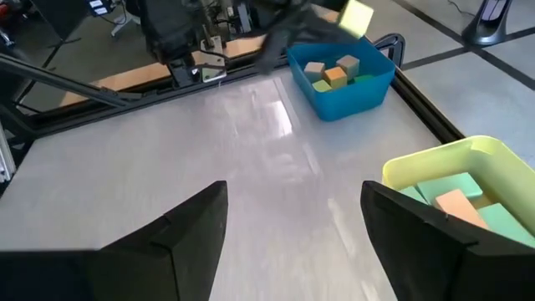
Operator: Quick one: in the image, is the yellow bin at pixel (478,155) right of the tan wooden cube-shaped block at pixel (335,76) or left of it?
Robot: Right
Operator: Toward which side of the frame must the blue plastic bin at pixel (338,103) be moved to get to the yellow bin at pixel (478,155)? Say left or right.
Robot: Right
Operator: To drag the yellow bin at pixel (478,155) across to the tan wooden cube-shaped block at pixel (335,76), does it go up or down in the image?
Robot: Up
Operator: Against the yellow bin at pixel (478,155), is the tan wooden cube-shaped block at pixel (335,76) farther from or nearer to the camera? Reply farther or closer.
Robot: Farther
Operator: With respect to the image's vertical axis, is the yellow bin at pixel (478,155) displaced down or up from the blue plastic bin at pixel (338,103)?
Robot: Down
Operator: Does forward motion of 0.2 metres put the gripper's fingertips on the near side of the point level with the blue plastic bin at pixel (338,103)? True or false?
Robot: True
